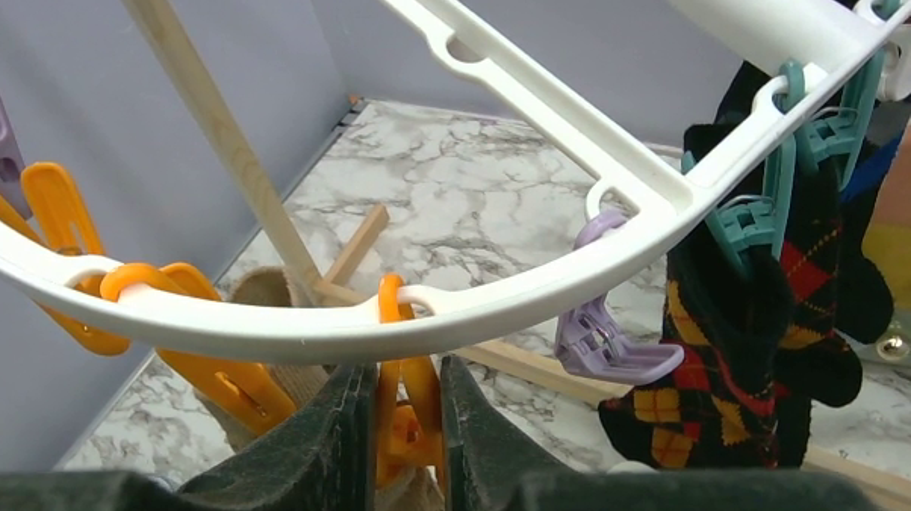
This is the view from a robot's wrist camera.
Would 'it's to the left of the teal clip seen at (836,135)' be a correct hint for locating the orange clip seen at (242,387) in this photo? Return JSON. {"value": "yes"}
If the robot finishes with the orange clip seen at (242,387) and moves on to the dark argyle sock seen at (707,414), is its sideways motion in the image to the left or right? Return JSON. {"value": "right"}
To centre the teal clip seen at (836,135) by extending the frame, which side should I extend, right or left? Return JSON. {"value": "right"}
